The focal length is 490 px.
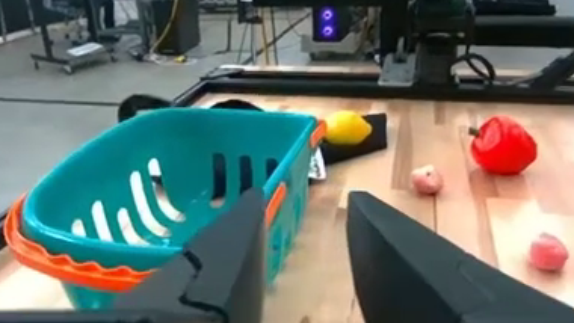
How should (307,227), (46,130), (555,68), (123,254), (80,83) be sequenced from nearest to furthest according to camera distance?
(123,254) → (307,227) → (555,68) → (46,130) → (80,83)

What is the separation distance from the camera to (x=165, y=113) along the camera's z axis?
0.447m

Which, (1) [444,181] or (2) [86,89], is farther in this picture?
(2) [86,89]

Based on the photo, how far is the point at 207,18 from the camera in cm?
559.0

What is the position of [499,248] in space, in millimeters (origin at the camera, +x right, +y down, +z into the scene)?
(168, 68, 404)

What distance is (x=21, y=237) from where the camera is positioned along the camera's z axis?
26.7 cm

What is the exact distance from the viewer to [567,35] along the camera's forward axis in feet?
3.259

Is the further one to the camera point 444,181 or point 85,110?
point 85,110

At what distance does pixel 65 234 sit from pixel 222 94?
0.614 meters

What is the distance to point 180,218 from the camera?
0.448 metres

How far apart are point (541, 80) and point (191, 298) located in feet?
2.560

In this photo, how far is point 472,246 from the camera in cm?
40.7

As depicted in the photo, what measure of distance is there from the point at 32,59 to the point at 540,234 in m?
5.220

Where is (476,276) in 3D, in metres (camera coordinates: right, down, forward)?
(0.026, 0.016, 0.070)

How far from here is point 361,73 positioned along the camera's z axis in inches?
32.93

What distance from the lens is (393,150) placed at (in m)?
0.574

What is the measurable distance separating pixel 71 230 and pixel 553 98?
0.676 meters

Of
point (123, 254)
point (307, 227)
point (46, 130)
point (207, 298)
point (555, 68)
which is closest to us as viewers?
point (207, 298)

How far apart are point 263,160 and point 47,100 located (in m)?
3.723

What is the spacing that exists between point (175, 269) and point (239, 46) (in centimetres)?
487.3

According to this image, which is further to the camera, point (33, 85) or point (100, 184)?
point (33, 85)

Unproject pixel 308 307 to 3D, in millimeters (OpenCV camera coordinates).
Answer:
(14, 100, 347)

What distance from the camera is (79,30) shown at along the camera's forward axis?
195.29 inches
